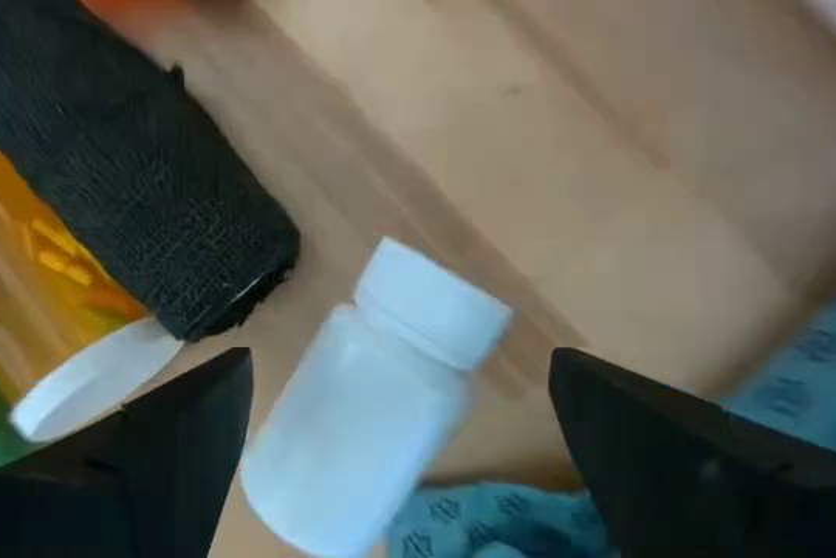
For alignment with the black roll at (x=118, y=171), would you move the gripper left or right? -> left
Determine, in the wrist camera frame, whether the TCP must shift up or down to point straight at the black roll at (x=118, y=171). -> up
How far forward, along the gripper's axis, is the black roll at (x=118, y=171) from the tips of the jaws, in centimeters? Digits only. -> 0.7
